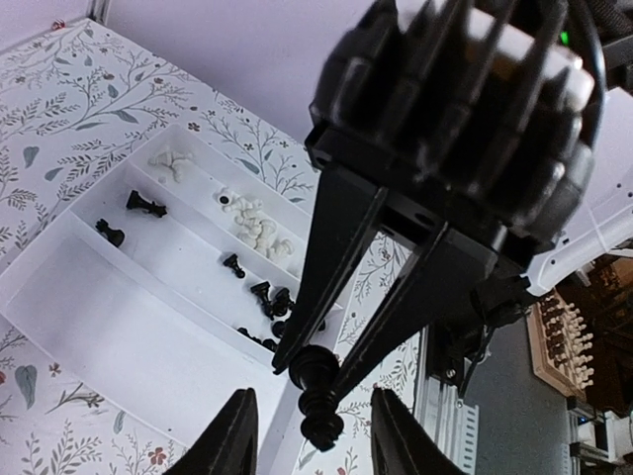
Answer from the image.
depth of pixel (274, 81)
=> 47.6 cm
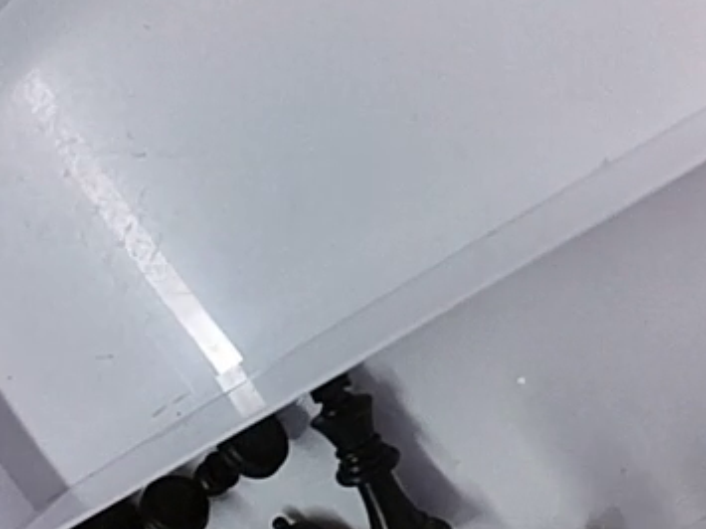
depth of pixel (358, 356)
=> 10.2 cm
